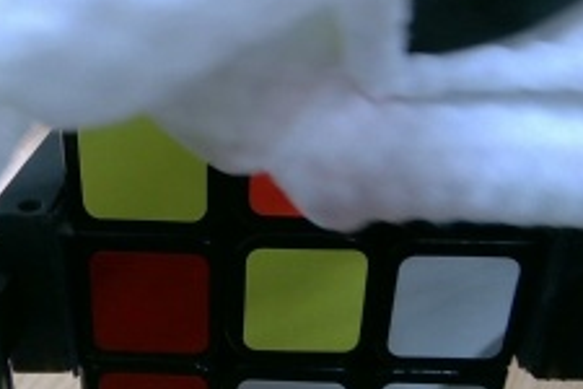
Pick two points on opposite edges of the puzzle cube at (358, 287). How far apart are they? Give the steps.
Physical size ≈ 6.3 cm
Endpoints: (68, 287), (527, 287)
Apparent size = 527 - 68 = 459 px
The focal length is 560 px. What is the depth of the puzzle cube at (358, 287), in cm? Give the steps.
Distance from the camera = focal length * physical size / apparent size = 560 * 6.3 / 459 = 7.7 cm
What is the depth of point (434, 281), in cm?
7.6
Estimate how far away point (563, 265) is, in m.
0.073
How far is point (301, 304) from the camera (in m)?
0.078
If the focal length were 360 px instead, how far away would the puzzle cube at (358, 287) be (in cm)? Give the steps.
Distance from the camera = focal length * physical size / apparent size = 360 * 6.3 / 459 = 4.9 cm
